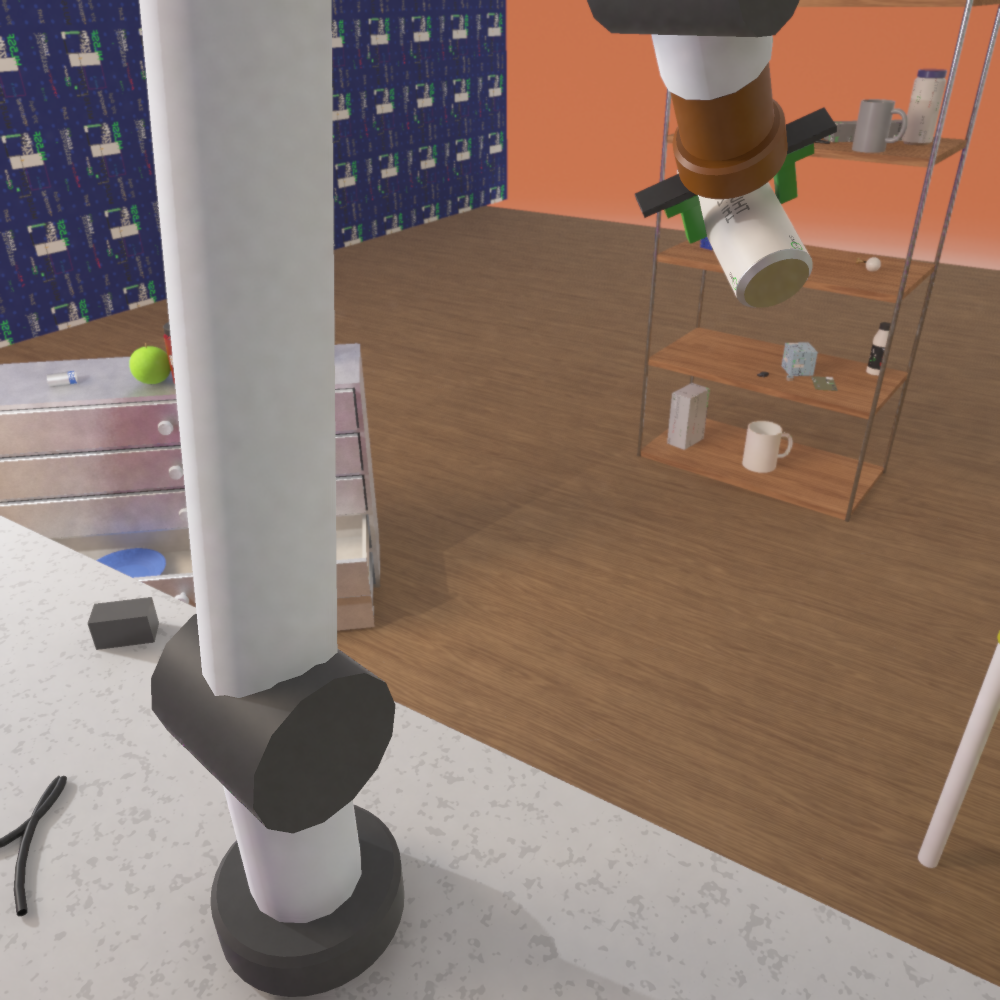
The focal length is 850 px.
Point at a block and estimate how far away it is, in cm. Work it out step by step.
Pixel: (123, 623)
Edges: (120, 601), (125, 645)
Span in the image = √((125 − 120)² + (645 − 601)²) = 44 px
Physical span ≈ 3.7 cm
Depth = focal length × physical span ÷ span in the image = 850 × 3.7 ÷ 44 = 71.5 cm
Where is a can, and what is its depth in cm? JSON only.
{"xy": [757, 247], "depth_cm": 56.3}
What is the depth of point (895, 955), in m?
0.484
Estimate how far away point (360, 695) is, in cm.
40.4
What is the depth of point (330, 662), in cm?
40.1
